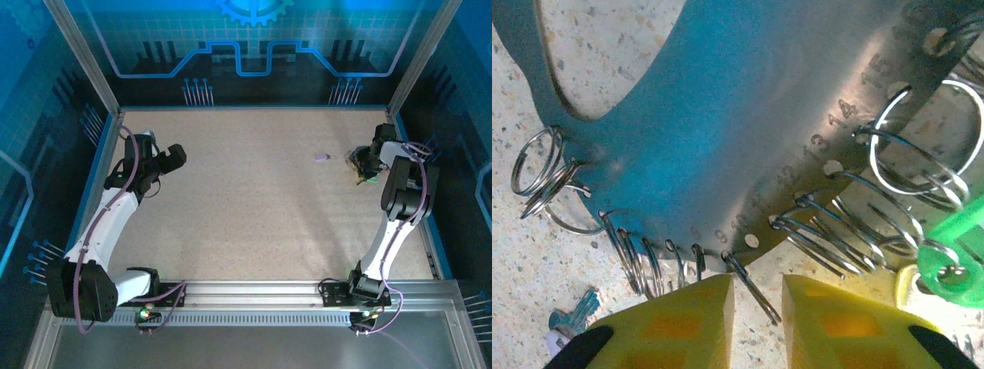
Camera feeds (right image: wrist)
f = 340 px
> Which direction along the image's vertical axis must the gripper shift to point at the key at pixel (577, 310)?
Down
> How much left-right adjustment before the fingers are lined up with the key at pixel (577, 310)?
Left by 7.7 centimetres
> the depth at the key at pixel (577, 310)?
14.4 centimetres
